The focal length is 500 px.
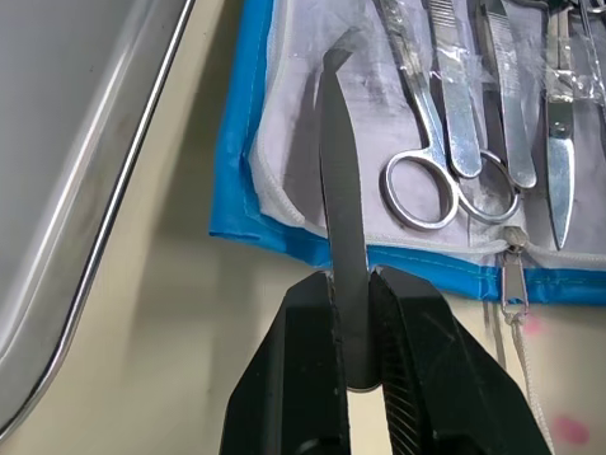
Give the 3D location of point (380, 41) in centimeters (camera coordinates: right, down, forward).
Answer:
(2.9, -7.0, 18.8)

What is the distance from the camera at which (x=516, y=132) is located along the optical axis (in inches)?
6.76

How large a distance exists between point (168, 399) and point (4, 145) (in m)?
0.104

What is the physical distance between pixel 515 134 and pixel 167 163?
0.118m

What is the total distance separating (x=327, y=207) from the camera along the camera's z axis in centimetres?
11.5

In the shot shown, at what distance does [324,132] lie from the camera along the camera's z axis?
136 millimetres

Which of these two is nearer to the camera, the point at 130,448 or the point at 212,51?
the point at 130,448

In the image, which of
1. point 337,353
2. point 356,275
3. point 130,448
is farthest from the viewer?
point 130,448

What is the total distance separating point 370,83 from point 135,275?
0.102 meters

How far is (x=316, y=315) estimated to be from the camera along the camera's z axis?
78mm

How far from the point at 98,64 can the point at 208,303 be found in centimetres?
10.3

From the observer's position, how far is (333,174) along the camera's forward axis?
0.124 meters

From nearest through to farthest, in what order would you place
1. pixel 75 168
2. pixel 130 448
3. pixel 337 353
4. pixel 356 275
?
pixel 337 353 → pixel 356 275 → pixel 130 448 → pixel 75 168

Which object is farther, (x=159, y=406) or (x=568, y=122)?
(x=568, y=122)

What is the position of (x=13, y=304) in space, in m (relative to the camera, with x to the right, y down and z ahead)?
(-0.084, 0.022, 0.144)

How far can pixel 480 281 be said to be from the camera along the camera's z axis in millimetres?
150

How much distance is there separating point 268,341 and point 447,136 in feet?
0.383

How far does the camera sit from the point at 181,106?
0.572 feet

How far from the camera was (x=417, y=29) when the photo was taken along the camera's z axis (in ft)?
0.630

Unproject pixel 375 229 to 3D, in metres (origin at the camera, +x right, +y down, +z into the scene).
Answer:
(0.022, 0.001, 0.152)

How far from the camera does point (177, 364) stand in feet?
0.452

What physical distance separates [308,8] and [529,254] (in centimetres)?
12.1
